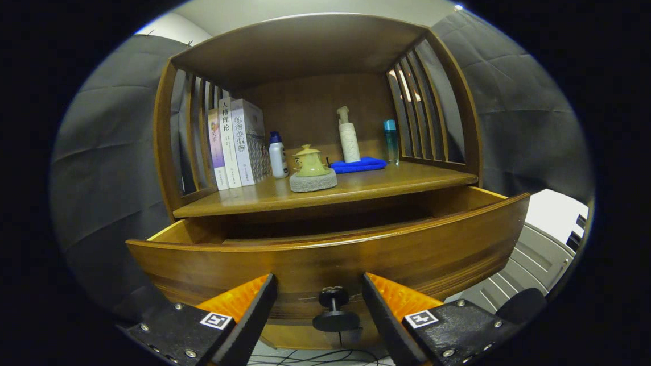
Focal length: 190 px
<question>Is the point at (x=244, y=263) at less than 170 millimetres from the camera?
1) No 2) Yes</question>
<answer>2</answer>
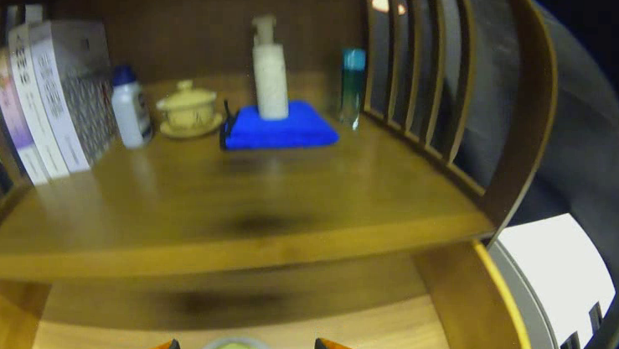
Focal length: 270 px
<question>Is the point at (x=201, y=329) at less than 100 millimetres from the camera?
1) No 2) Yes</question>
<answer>1</answer>
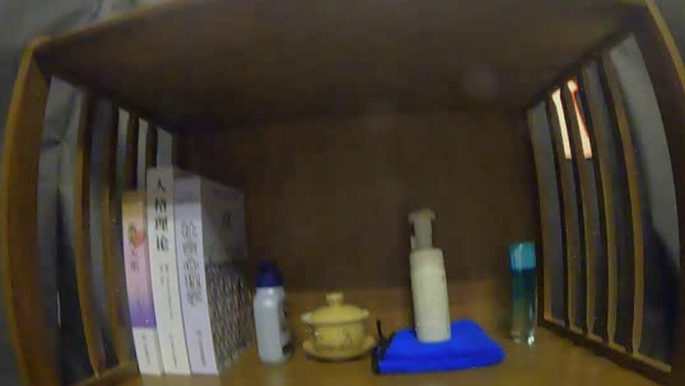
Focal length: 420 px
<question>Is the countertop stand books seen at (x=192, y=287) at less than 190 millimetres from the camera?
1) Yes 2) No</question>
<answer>2</answer>
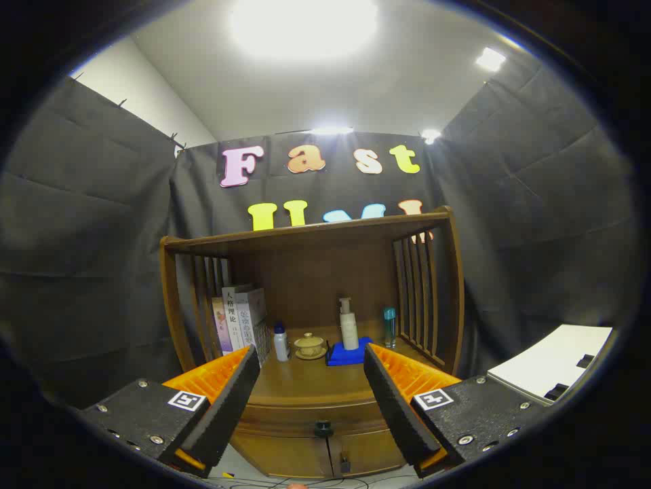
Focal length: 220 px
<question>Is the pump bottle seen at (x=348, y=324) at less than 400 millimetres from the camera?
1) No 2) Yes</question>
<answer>1</answer>
